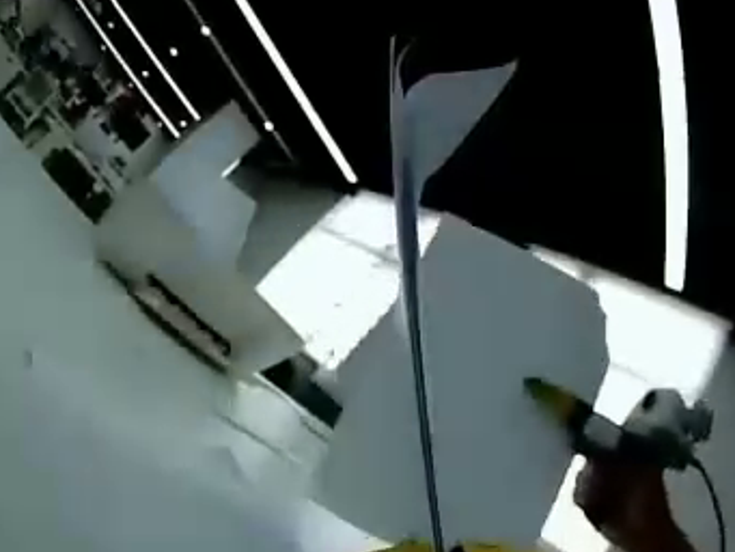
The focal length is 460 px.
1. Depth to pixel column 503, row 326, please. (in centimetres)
39.2
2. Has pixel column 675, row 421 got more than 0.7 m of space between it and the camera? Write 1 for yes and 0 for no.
0
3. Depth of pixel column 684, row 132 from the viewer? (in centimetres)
158.7
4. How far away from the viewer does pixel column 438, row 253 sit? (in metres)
0.408
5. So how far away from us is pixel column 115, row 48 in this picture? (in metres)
5.763
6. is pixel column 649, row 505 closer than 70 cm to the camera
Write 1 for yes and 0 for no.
1
